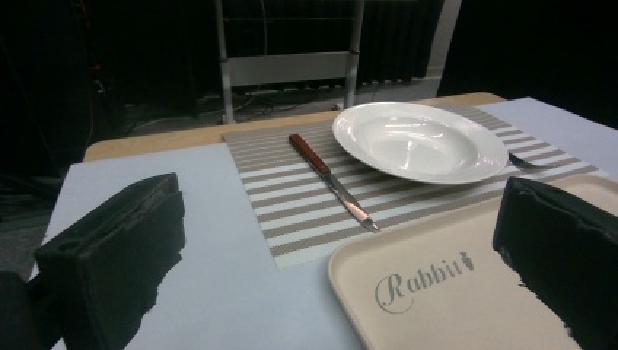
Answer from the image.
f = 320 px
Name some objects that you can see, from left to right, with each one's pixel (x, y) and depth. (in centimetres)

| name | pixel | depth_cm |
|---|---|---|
| striped placemat | [300, 220] | 31.3 |
| knife with wooden handle | [354, 209] | 32.6 |
| white plate | [429, 145] | 43.9 |
| beige tray | [437, 282] | 25.5 |
| metal fork | [523, 165] | 41.8 |

